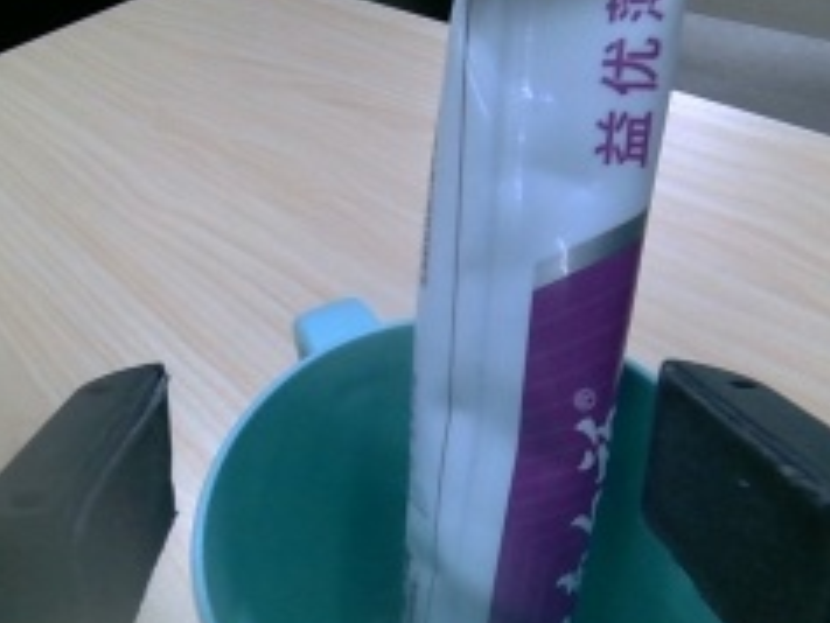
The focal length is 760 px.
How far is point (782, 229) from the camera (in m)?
0.31
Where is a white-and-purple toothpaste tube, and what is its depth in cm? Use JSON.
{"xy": [569, 12], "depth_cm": 10.3}
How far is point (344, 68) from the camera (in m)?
0.46
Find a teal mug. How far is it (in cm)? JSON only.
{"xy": [299, 523], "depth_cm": 15.7}
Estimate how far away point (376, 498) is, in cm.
17.0
